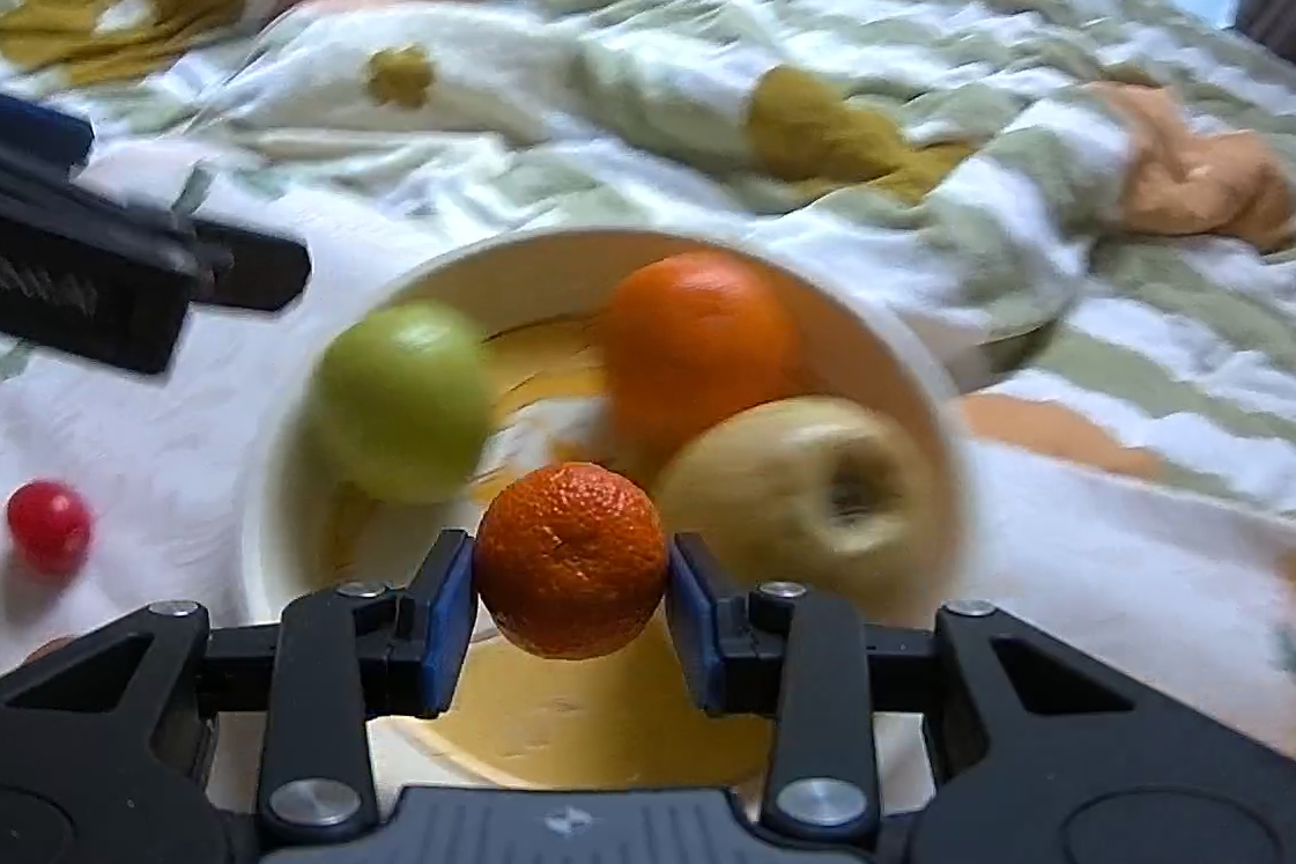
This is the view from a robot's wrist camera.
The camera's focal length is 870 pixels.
Query: Verify: width of the green apple at <401, 396> > 70 mm? (yes/no)
Result: No.
Query: How far back from the lens is the green apple at <401, 396>? Roughly is fine.
Result: 211 mm.
